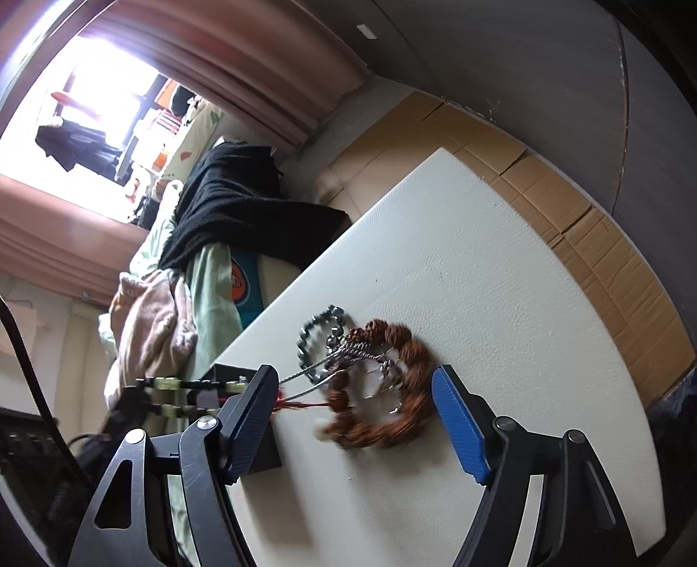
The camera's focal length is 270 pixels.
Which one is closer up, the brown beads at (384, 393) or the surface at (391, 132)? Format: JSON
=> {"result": "brown beads at (384, 393)"}
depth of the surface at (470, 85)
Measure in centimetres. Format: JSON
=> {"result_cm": 53.9}
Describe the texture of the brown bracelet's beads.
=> Rough and bumpy
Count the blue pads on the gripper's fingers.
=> Two
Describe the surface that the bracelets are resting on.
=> The bracelets are on a white tabletop with a curved edge.
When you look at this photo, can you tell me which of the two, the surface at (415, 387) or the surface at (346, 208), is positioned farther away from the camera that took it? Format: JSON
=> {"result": "surface at (346, 208)"}
